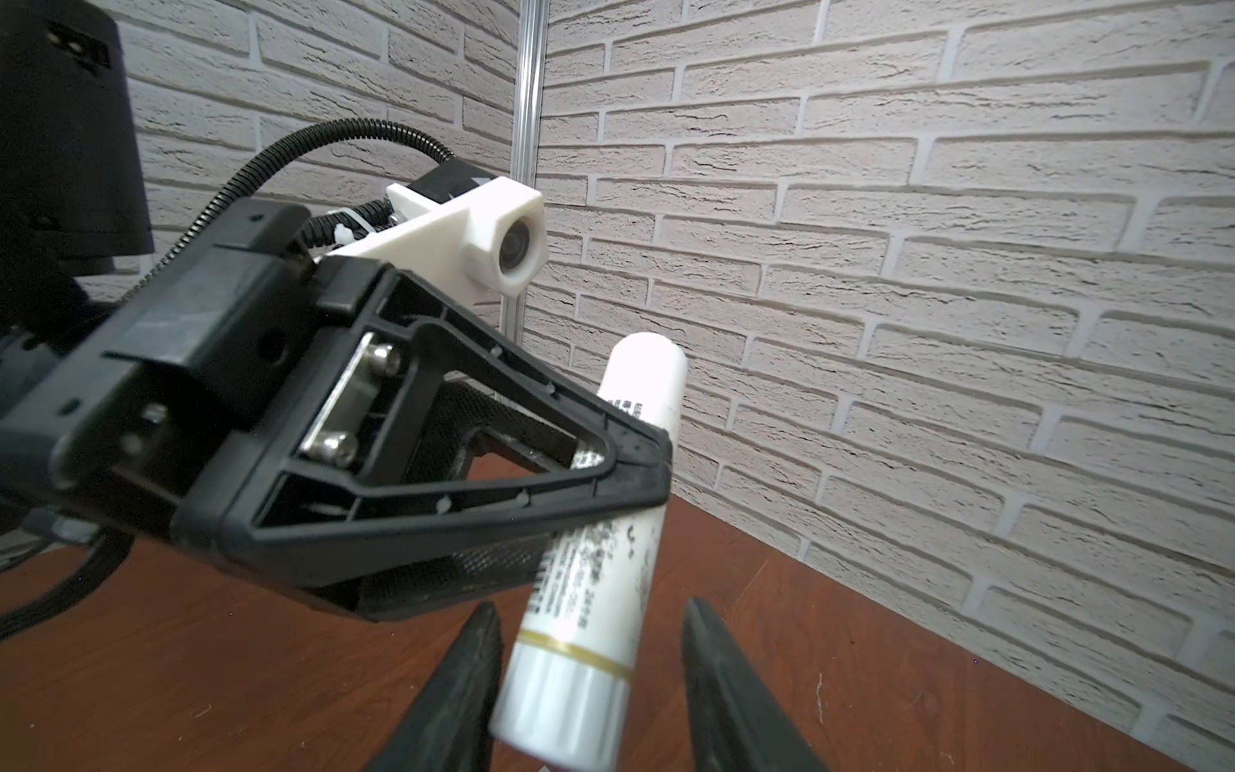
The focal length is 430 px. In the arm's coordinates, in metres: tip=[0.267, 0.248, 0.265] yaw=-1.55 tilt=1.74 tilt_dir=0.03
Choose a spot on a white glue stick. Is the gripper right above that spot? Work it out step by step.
White glue stick: pixel (559, 711)
Going straight down, the gripper lands at: (586, 624)
Gap right in the picture ~ -0.004 m
Gap up in the picture ~ -0.020 m
Picture right, in the arm's axes = (cos(yaw), sin(yaw)) = (cos(-1.55), sin(-1.55)) = (0.021, -1.000)
Picture up, in the arm's axes = (-sin(yaw), cos(yaw)) = (1.000, 0.021)
Move = gap right * picture right + gap up * picture up = -0.004 * (0.021, -1.000) + (-0.020) * (1.000, 0.021) = (-0.020, 0.004) m
New position = tip + move = (0.267, 0.248) + (-0.020, 0.004) = (0.247, 0.252) m
Length of the move = sqrt((-0.020)**2 + 0.004**2) = 0.02040 m
Lined up (within 0.02 m)? 0.02040 >= 0.02, so no
